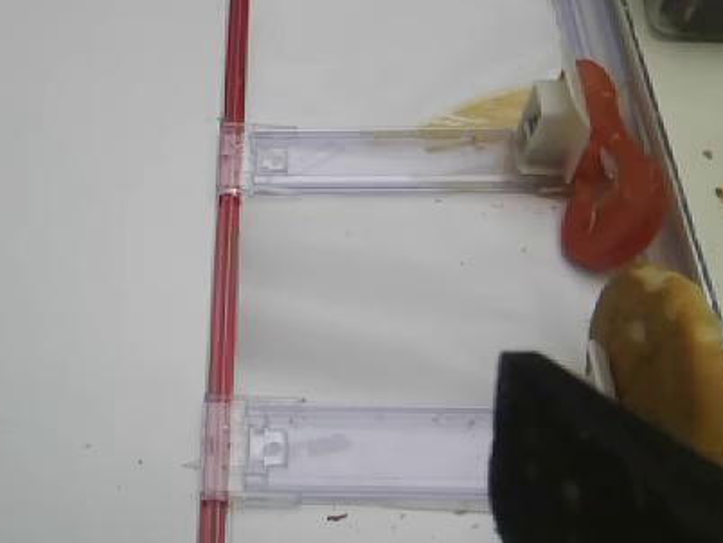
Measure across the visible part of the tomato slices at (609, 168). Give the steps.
Real span: about 3.2 cm
Edges: (578, 165), (660, 174)
Span in pixels = sqrt((660 - 578)^2 + (174 - 165)^2) = 82 px
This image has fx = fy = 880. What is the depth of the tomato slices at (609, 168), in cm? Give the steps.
Distance = focal length * real span / span in pixels = 880 * 3.2 / 82 = 34.3 cm
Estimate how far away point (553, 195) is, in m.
0.389
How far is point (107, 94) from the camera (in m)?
0.440
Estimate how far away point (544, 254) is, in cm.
37.4
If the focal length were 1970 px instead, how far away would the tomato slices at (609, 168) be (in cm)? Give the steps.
Distance = focal length * real span / span in pixels = 1970 * 3.2 / 82 = 76.9 cm
